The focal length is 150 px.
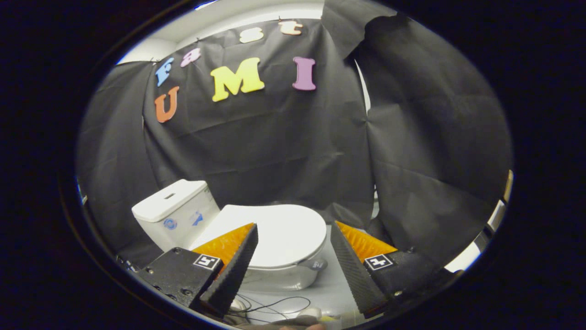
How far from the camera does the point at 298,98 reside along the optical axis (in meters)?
0.835

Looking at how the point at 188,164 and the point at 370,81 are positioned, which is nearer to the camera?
the point at 370,81

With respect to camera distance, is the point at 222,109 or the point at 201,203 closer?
the point at 201,203

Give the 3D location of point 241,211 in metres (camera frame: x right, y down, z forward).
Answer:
(-0.253, 0.229, 0.603)

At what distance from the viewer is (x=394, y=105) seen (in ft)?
1.673

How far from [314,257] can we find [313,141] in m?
0.759

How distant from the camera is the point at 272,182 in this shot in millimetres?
960

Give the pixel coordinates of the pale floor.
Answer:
[329, 288]

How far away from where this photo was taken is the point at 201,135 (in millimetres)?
827

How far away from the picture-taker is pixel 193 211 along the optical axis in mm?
446

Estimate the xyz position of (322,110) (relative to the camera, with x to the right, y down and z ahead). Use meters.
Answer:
(0.162, -0.409, 0.855)

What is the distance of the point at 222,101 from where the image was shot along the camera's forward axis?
78.9 cm

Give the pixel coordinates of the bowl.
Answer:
(279, 277)

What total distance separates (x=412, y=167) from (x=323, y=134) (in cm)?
56.7

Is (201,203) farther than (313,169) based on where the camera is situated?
No

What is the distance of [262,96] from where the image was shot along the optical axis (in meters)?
0.810

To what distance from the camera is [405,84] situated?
379 millimetres

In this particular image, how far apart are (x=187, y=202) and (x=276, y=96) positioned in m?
0.816

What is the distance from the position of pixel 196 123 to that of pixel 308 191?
3.149 ft
